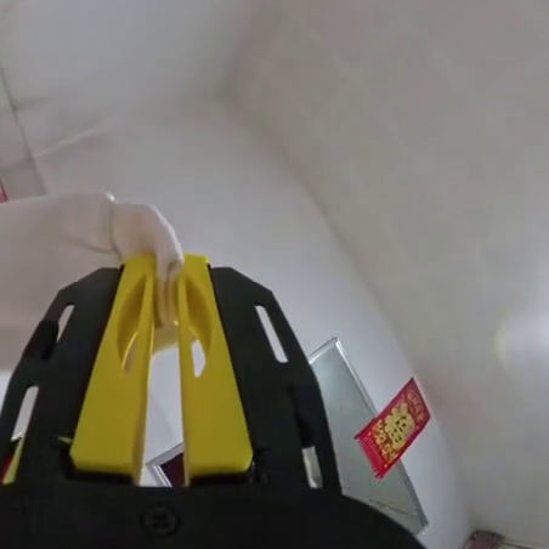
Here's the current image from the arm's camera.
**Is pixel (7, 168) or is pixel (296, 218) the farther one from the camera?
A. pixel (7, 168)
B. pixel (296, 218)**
B

